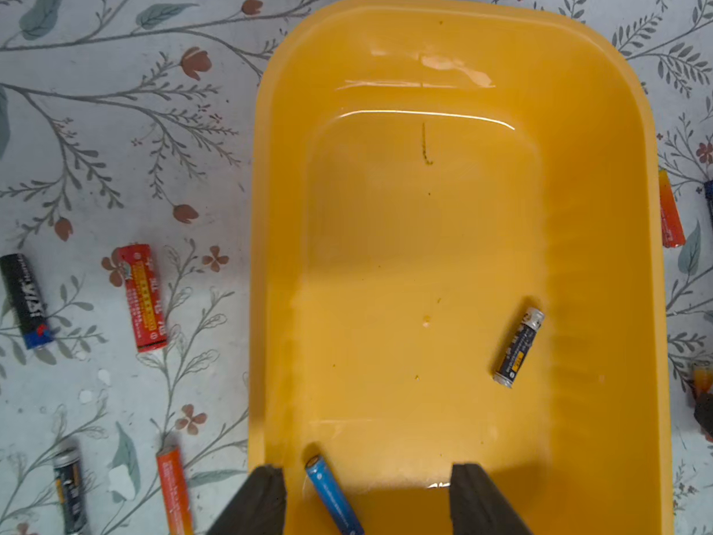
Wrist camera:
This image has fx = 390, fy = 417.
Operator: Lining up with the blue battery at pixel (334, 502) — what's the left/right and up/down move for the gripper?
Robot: Adjust 21 mm to the left and 92 mm down.
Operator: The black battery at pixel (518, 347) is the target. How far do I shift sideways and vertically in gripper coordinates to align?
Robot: The sideways and vertical offset from the gripper's axis to the black battery at pixel (518, 347) is 74 mm to the right and 41 mm down.
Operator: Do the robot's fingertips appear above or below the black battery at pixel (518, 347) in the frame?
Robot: The robot's fingertips appear below the black battery at pixel (518, 347) in the frame.
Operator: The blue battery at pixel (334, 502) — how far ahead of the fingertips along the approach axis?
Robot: 56 mm along the approach axis.
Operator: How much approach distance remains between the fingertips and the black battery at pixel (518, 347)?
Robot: About 102 mm along the axis.
